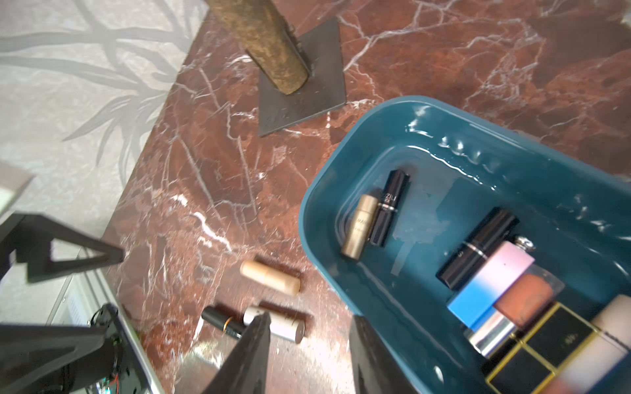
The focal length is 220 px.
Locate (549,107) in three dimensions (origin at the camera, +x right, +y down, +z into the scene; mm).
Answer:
(216, -75, 198)

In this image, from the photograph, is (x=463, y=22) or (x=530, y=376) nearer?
(x=530, y=376)

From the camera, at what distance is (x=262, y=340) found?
0.080m

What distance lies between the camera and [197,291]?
350 millimetres

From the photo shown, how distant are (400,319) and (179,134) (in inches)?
19.58

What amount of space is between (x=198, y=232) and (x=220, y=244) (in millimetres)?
58

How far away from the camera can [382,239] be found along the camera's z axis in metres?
0.222

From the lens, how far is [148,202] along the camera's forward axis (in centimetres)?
47.0

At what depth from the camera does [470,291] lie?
179 millimetres

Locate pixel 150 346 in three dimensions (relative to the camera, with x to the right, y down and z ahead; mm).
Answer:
(-265, 232, 373)

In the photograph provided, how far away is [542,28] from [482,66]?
5.3 centimetres

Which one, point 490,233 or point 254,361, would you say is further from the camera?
point 490,233

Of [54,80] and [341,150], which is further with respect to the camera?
[54,80]

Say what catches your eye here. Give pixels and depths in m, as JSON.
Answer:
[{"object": "gold lipstick", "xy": [360, 227], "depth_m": 0.231}, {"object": "storage box", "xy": [307, 218], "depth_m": 0.219}, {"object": "dark lipstick", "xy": [390, 207], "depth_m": 0.221}]

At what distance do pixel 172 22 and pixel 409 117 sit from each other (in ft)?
2.048

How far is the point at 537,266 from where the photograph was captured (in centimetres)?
16.6

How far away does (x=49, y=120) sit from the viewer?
44.6 cm

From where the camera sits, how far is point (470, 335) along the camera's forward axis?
0.575ft
